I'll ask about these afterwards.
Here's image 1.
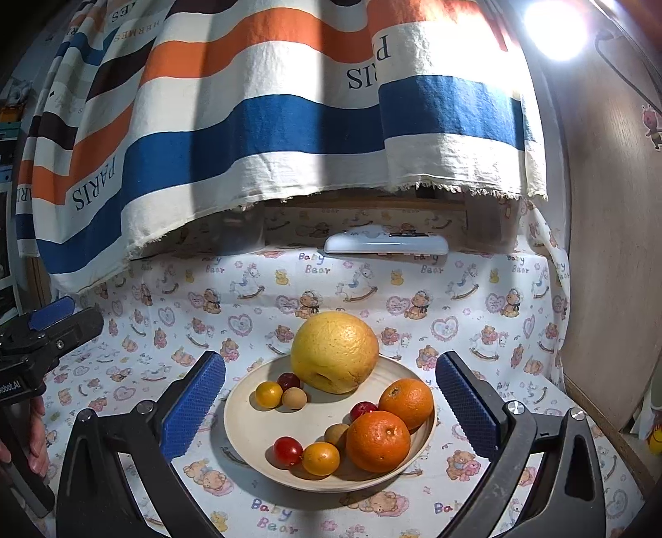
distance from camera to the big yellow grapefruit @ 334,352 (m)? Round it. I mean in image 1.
0.22 meters

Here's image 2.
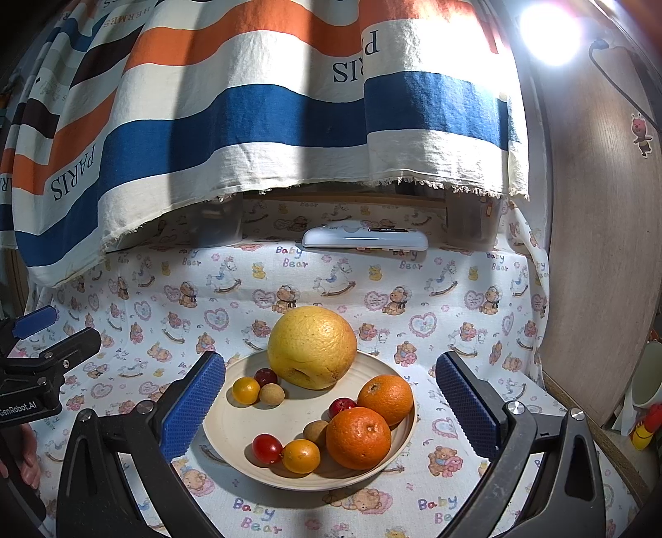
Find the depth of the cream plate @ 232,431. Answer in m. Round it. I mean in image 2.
0.19 meters

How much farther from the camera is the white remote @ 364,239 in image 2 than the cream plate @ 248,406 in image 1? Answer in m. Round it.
0.05 meters

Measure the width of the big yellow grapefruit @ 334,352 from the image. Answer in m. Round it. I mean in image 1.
0.08 meters

